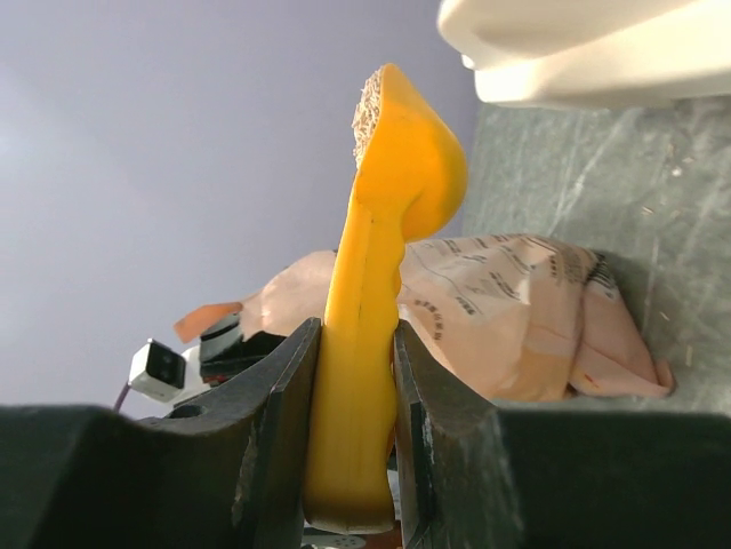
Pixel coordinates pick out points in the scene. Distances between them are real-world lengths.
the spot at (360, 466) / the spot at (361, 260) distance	6.4 centimeters
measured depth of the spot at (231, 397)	8.2 centimeters
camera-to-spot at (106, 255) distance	78.6 centimeters
